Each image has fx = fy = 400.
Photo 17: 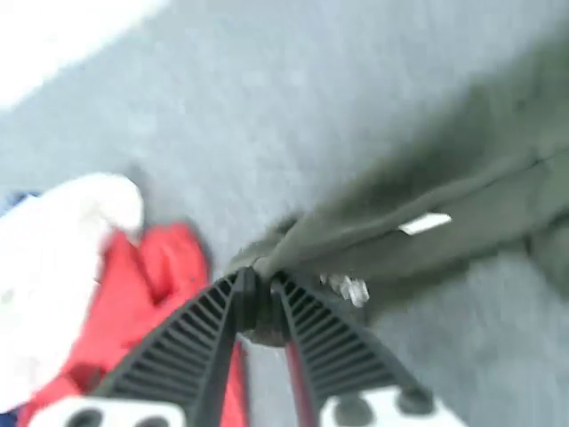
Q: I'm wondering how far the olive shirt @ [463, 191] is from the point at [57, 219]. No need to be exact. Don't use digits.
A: thirty centimetres
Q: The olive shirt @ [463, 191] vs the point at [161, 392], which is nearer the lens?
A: the point at [161, 392]
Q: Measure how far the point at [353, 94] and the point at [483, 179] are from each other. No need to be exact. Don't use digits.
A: fourteen centimetres
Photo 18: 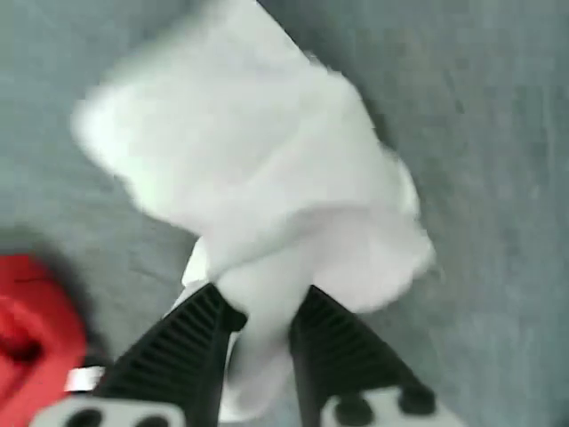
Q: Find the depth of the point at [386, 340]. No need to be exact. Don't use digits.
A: twenty-four centimetres
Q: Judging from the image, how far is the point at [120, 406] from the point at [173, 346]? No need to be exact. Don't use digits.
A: two centimetres
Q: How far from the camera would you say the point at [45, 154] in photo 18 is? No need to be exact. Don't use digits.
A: twenty-four centimetres
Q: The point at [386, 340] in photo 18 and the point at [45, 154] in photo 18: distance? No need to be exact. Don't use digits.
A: twenty-three centimetres
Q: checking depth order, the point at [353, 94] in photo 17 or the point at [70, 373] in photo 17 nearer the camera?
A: the point at [70, 373] in photo 17
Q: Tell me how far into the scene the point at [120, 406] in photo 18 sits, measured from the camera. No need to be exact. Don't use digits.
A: seven centimetres
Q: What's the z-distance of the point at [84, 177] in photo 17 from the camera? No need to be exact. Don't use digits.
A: thirty-nine centimetres
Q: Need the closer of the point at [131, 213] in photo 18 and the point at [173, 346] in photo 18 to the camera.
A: the point at [173, 346] in photo 18
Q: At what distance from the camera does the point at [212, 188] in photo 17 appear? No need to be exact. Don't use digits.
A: thirty-six centimetres
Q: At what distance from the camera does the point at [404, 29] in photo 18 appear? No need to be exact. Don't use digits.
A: twenty-two centimetres
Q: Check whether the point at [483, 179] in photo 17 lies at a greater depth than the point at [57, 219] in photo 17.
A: no
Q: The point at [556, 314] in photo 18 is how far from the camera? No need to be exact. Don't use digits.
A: twenty-four centimetres
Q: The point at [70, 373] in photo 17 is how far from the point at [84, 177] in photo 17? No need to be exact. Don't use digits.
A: nineteen centimetres
